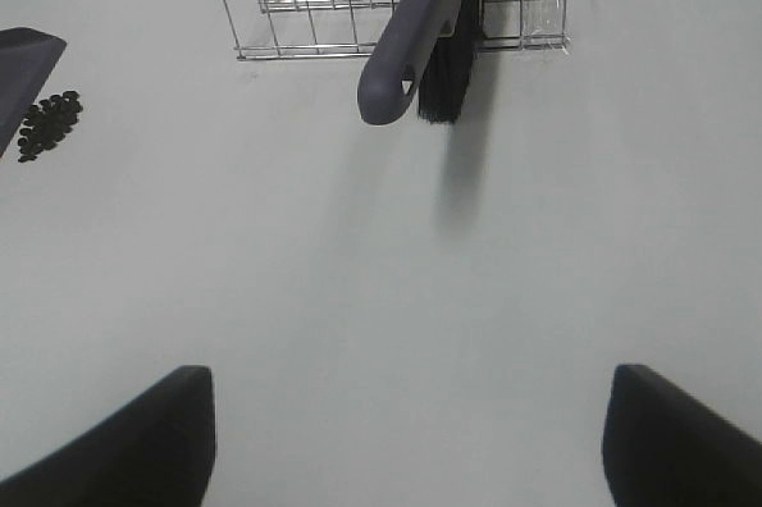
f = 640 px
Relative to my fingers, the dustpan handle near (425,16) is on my right.
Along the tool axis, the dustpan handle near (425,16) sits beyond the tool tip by 11.2 inches.
